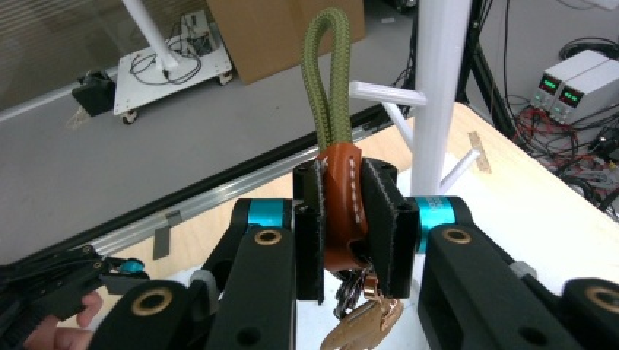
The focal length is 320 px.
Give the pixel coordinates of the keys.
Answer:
(358, 321)

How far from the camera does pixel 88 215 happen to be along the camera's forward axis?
4.441 ft

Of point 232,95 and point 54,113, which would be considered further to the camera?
point 54,113

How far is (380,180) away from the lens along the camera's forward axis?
0.091m

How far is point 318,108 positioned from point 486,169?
1.015 feet

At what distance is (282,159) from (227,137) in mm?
321

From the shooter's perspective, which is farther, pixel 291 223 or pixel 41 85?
pixel 41 85

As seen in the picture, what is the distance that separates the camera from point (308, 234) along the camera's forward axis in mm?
80

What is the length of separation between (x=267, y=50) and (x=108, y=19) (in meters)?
1.099

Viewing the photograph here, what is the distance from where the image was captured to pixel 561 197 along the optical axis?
329mm

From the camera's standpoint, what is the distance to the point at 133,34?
201.5cm

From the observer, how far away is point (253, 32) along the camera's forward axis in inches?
60.14

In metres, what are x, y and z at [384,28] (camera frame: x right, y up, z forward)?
(0.424, 0.822, 1.762)

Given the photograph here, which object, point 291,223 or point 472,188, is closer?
point 291,223

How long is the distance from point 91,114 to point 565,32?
8.159 feet

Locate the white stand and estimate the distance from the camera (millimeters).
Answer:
(435, 94), 157 millimeters

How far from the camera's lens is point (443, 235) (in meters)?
0.070

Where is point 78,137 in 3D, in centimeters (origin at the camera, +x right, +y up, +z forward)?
(-126.7, 20.7, 172.7)

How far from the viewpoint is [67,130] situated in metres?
1.790
